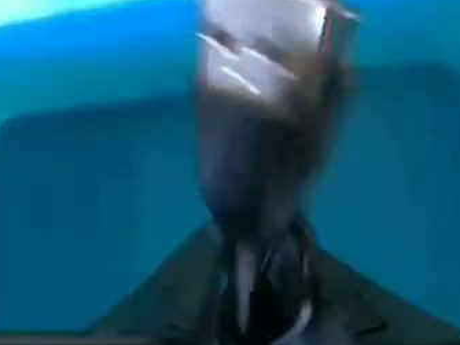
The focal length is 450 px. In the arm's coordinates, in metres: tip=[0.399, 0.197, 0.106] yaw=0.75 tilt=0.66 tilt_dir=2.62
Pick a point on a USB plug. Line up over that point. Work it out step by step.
USB plug: pixel (264, 51)
Going straight down, the gripper lands at: (250, 249)
Gap right in the picture ≈ 0.011 m
Gap up in the picture ≈ 0.022 m
Picture right, in the arm's axes = (cos(yaw), sin(yaw)) = (cos(0.75), sin(0.75)) = (0.732, 0.682)
Picture up, in the arm's axes = (-sin(yaw), cos(yaw)) = (-0.682, 0.732)
Move = gap right × picture right + gap up × picture up = 0.011 × (0.732, 0.682) + 0.022 × (-0.682, 0.732) = (-0.007, 0.024) m
Goal = tip + move = (0.399, 0.197) + (-0.007, 0.024) = (0.392, 0.221) m
Distance to move = √((-0.007)² + 0.024²) = 0.025 m
Lined up to begin with (within 0.02 m)? 0.025 ≥ 0.02, so no
